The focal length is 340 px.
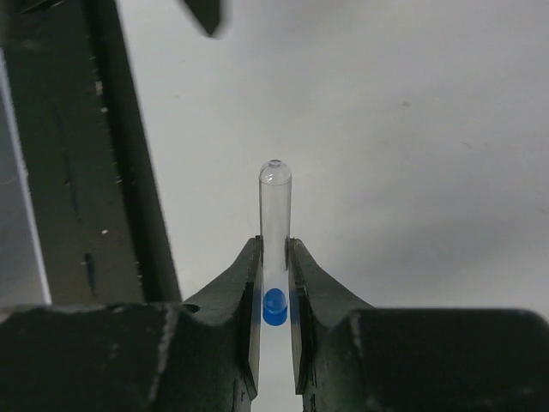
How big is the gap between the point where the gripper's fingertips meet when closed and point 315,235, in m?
0.158

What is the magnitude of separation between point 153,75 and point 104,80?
62 mm

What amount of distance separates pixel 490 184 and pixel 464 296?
9.3cm

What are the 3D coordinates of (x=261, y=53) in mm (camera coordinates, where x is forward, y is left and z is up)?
(315, 16, 146)

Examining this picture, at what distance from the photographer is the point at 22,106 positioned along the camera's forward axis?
0.381m

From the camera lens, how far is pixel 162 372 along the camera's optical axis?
34mm

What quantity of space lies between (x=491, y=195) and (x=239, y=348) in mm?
271

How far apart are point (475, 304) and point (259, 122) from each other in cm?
24.3

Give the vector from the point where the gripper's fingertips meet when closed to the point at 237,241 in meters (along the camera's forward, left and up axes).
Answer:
(0.173, 0.038, -0.015)

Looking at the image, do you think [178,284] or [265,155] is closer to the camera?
[265,155]

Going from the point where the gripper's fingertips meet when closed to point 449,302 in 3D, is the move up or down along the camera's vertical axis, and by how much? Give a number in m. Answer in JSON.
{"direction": "down", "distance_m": 0.061}

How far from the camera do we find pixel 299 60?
0.305m

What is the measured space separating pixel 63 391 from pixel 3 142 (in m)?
0.485

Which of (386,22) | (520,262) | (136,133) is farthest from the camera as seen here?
(136,133)

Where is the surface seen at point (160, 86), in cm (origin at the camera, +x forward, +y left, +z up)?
(34.3, 12.1, 12.5)

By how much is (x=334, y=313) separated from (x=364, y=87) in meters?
0.262

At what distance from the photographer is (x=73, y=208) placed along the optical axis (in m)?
0.367

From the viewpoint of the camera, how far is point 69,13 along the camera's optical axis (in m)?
0.364

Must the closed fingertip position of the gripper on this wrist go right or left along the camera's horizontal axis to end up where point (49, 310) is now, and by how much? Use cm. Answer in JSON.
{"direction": "left", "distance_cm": 2.2}

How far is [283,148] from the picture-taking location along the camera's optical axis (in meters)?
0.310

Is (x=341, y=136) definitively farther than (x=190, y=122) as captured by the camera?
No

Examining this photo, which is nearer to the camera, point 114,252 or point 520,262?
point 520,262

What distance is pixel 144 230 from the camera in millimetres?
352

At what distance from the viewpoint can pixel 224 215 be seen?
326mm

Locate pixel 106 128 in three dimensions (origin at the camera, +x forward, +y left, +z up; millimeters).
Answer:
(356, 183, 85)

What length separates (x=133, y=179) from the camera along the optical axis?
1.165 feet

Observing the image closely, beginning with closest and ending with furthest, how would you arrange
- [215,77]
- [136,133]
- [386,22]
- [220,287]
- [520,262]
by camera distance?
[220,287] → [520,262] → [386,22] → [215,77] → [136,133]
